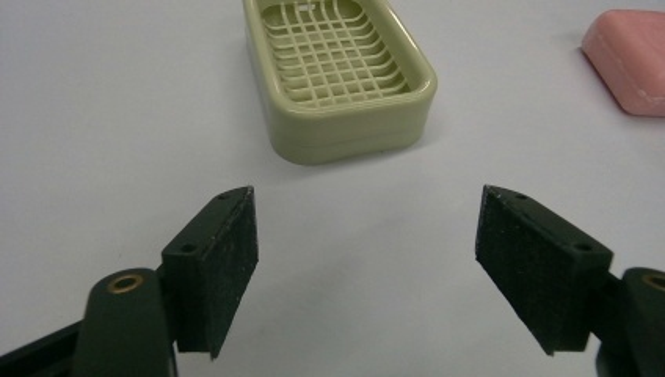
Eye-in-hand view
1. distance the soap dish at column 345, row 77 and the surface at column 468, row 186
about 8.9 centimeters
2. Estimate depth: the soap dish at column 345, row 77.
about 19.3 centimeters
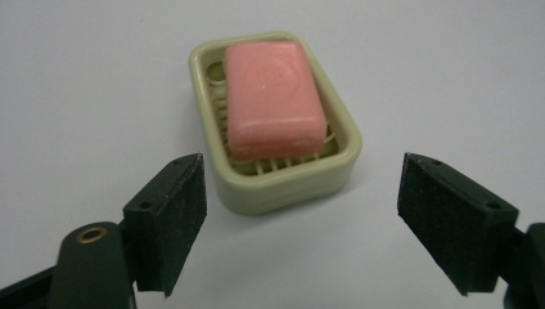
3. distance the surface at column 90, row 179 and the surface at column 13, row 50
about 15.7 centimeters
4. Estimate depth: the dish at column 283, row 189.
about 14.9 centimeters
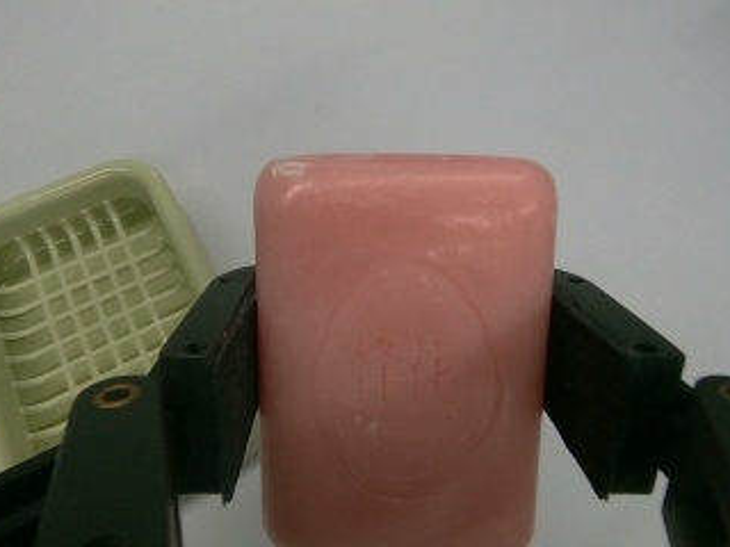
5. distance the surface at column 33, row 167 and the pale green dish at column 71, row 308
about 8.6 centimeters
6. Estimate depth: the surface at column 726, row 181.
about 24.5 centimeters
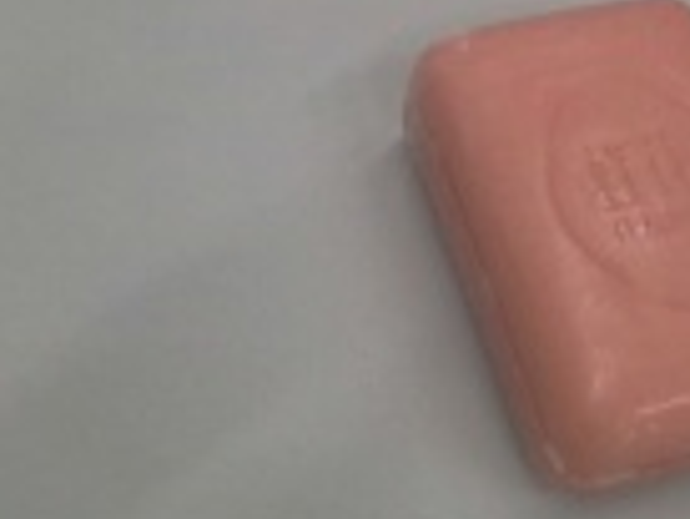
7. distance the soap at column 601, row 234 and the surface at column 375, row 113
about 5.6 centimeters
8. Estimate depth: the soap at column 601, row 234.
about 17.1 centimeters
